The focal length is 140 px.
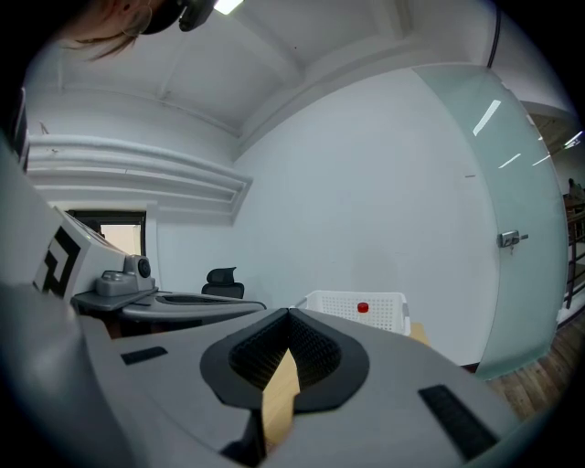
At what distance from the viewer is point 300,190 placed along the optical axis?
1107 millimetres

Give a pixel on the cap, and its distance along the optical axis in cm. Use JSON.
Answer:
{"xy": [363, 309], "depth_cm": 33.6}

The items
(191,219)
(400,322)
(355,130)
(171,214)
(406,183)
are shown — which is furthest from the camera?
(191,219)

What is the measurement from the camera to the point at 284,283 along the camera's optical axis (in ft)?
4.069

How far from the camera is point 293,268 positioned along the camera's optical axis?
1.175 meters

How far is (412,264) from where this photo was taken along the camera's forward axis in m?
0.672

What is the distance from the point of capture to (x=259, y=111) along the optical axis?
1.527 m

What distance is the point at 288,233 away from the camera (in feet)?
3.916

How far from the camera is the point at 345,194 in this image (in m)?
0.904

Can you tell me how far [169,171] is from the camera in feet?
2.978

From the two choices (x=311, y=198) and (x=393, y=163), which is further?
(x=311, y=198)

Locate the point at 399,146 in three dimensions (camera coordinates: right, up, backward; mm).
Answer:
(713, 602, -660)

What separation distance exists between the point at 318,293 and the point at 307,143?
1.157 metres

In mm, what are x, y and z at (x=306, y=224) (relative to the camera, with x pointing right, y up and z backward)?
(128, 115, -1089)

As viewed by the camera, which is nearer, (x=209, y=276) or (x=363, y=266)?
(x=363, y=266)

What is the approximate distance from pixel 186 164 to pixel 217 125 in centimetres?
115.8

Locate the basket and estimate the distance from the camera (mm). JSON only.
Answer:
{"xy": [340, 307], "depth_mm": 508}

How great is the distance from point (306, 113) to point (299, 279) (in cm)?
152.0

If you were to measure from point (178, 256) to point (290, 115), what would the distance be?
193.1 centimetres
